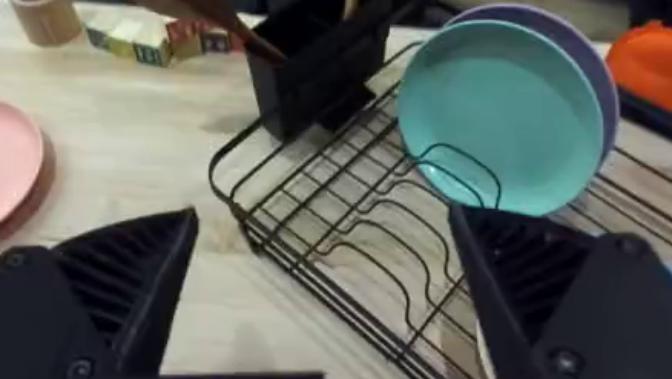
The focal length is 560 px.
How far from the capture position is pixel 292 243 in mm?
493

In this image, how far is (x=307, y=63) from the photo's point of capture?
458mm

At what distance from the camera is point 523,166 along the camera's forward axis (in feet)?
1.58

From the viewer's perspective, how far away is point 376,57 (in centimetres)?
54.1

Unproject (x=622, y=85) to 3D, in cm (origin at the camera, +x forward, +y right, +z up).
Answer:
(58.6, 29.5, 10.8)

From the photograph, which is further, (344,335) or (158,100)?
(158,100)

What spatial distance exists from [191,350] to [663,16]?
227.1 centimetres

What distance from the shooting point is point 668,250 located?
0.51 meters

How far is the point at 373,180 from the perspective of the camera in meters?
0.53

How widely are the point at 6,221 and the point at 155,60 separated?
22.2 centimetres

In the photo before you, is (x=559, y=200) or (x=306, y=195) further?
(x=306, y=195)

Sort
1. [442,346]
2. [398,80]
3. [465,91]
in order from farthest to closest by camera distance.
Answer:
[398,80] → [465,91] → [442,346]

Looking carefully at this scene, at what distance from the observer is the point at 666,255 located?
51.2cm

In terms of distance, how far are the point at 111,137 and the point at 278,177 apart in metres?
0.17

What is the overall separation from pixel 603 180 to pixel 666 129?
0.10 metres

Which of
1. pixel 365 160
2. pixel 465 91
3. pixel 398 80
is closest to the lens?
pixel 465 91

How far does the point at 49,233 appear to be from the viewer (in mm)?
485

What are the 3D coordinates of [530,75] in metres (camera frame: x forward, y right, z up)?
(0.447, 0.153, 0.090)

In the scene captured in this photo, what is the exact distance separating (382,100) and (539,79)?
176 mm

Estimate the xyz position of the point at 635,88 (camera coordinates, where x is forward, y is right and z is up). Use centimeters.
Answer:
(58.0, 30.5, 10.4)

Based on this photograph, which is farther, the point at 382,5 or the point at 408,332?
the point at 382,5

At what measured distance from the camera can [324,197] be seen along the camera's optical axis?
0.52m

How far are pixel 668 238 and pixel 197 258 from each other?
1.381 feet
